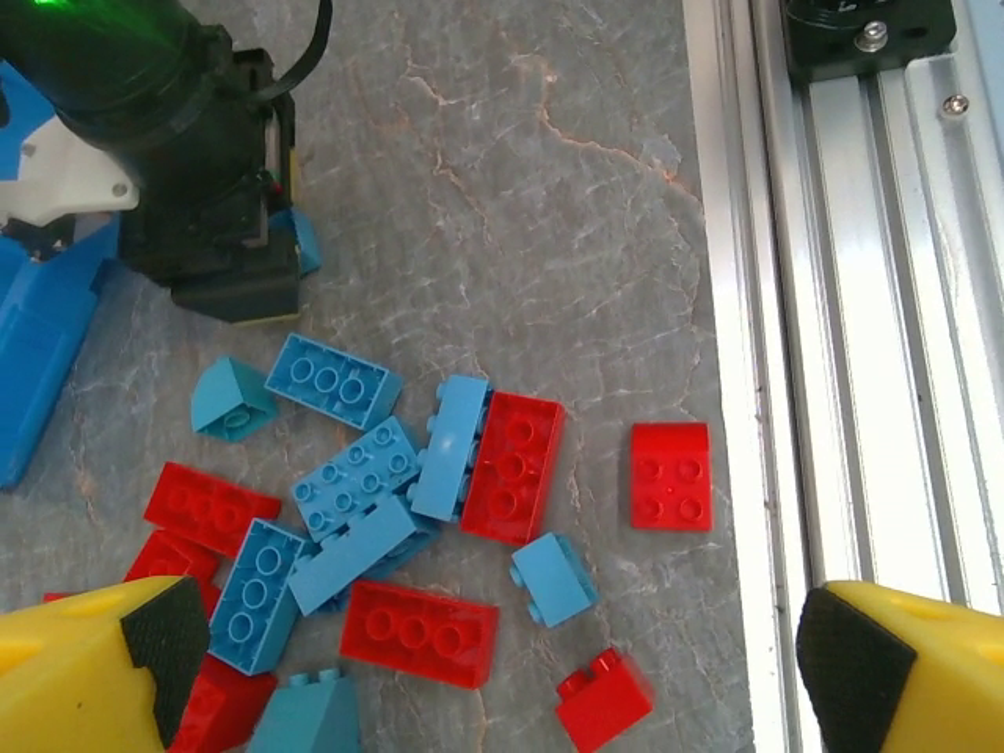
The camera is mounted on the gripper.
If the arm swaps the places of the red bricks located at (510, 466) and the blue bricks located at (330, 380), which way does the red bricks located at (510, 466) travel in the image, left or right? Left.
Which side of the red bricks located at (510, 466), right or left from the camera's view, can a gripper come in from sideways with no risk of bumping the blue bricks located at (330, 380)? Right.
